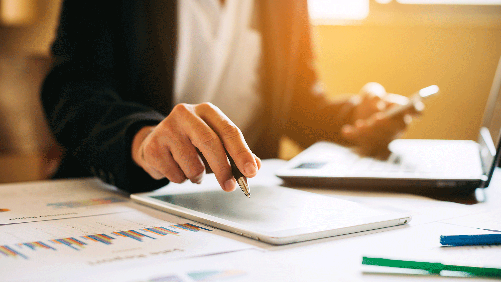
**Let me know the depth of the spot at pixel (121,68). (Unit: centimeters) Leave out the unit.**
89.9

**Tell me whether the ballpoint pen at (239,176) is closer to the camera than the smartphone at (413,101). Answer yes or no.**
yes

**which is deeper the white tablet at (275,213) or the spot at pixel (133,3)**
spot at pixel (133,3)

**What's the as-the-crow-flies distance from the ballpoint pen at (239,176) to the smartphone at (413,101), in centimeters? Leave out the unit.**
41.2

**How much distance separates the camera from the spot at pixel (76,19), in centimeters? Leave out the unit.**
77.6

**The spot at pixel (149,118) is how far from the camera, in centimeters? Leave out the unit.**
56.6

